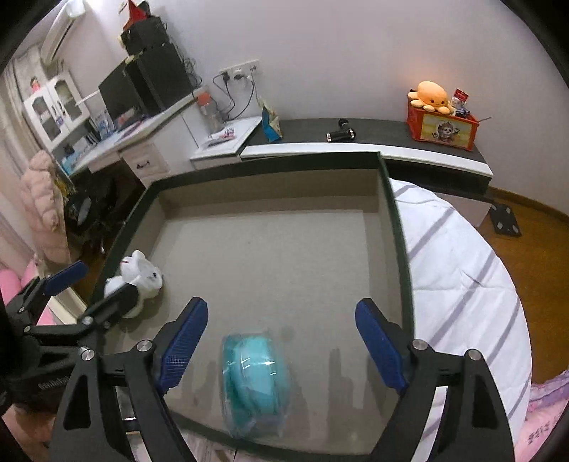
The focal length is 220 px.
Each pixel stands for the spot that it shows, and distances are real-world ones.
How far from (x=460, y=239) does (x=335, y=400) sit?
183mm

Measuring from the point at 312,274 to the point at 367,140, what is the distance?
856mm

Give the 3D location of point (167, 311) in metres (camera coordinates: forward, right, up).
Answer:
(0.195, -0.114, -0.068)

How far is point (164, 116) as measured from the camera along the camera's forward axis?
807mm

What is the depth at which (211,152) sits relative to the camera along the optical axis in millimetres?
986

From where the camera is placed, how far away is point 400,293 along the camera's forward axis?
116mm

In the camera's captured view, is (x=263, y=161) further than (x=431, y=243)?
Yes

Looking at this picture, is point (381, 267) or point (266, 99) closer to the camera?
point (381, 267)

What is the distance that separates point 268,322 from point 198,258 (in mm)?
108

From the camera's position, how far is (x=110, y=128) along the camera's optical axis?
1321 mm

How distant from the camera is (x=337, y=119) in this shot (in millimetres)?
973

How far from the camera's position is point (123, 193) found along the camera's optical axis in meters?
1.860

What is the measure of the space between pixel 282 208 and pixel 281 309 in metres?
0.111

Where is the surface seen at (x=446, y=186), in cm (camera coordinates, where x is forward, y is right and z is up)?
(70.8, 70.9, 24.6)

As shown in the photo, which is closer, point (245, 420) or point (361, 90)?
point (245, 420)

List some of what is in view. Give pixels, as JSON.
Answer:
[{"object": "clear case", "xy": [256, 384]}]

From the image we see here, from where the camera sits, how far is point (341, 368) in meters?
0.134

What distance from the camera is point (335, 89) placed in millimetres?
864
